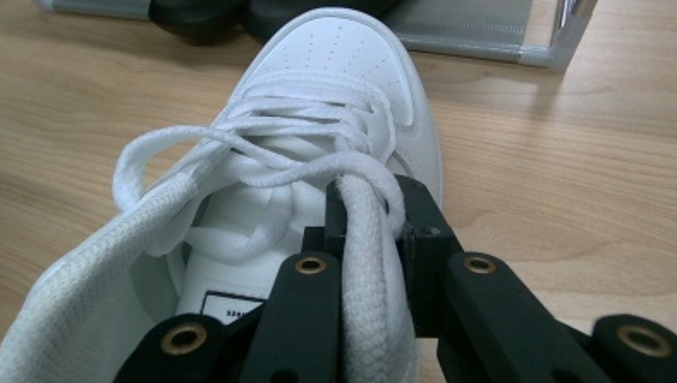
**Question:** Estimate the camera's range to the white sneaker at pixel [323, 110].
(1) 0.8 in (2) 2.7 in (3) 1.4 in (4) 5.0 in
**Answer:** 4

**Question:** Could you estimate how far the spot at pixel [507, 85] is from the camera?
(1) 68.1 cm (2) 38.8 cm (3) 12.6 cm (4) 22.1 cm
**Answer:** 4

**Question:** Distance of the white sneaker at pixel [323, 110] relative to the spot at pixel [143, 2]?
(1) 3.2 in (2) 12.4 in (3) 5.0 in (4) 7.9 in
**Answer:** 2

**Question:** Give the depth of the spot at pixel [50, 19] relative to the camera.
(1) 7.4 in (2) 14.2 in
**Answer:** 2

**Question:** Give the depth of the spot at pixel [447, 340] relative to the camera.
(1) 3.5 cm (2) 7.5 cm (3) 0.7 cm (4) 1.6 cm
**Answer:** 2

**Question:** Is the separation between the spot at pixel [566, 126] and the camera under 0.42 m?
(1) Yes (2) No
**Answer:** 1

